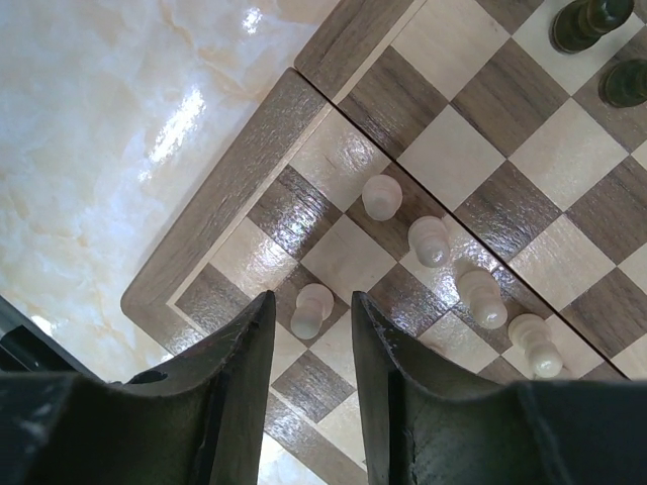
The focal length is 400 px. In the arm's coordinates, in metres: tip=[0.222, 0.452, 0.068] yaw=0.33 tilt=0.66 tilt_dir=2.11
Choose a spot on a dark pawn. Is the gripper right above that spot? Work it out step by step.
Dark pawn: pixel (623, 85)
Going straight down, the gripper lands at: (323, 278)
Error right in the picture ~ 0.102 m
Error up in the picture ~ 0.077 m
Picture right, in the arm's axes = (cos(yaw), sin(yaw)) = (cos(0.33), sin(0.33)) = (0.946, 0.324)
Picture up, in the arm's axes = (-sin(yaw), cos(yaw)) = (-0.324, 0.946)
Move = error right * picture right + error up * picture up = 0.102 * (0.946, 0.324) + 0.077 * (-0.324, 0.946) = (0.072, 0.106) m
New position = tip + move = (0.222, 0.452) + (0.072, 0.106) = (0.294, 0.558) m
Length of the move = sqrt(0.072**2 + 0.106**2) = 0.128 m
Lined up (within 0.02 m)? 0.128 >= 0.02, so no
